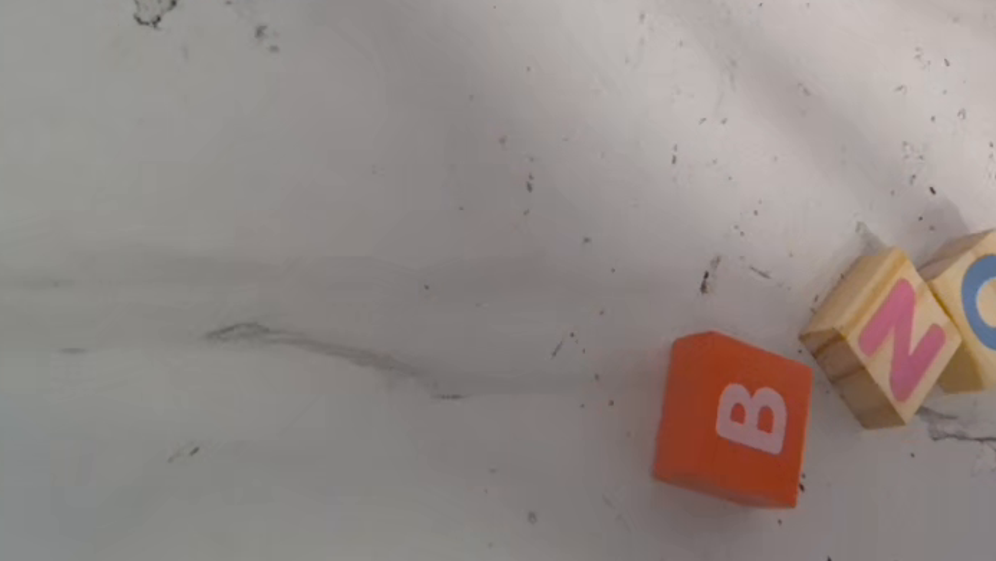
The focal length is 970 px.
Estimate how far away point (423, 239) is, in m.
0.197
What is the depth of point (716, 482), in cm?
20.1
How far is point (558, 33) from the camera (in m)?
0.220
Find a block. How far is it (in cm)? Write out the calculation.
Position in the image: (732, 402)
Opposite edges: (723, 498), (745, 344)
Span in pixels = √((745 - 723)² + (498 - 344)²) = 156 px
True span ≈ 3.1 cm
Depth = focal length × true span / span in pixels = 970 × 3.1 / 156 = 19.3 cm
